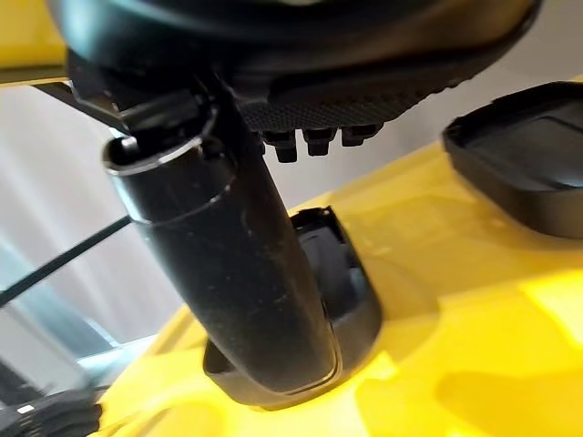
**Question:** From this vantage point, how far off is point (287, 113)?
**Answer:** Roughly 6.7 cm.

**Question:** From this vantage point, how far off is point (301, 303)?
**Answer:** Roughly 7.4 cm.

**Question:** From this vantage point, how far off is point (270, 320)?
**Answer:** Roughly 7.1 cm.

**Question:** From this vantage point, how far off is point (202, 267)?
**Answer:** Roughly 6.0 cm.

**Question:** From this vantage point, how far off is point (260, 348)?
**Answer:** Roughly 7.4 cm.

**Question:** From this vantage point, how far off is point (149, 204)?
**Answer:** Roughly 5.4 cm.

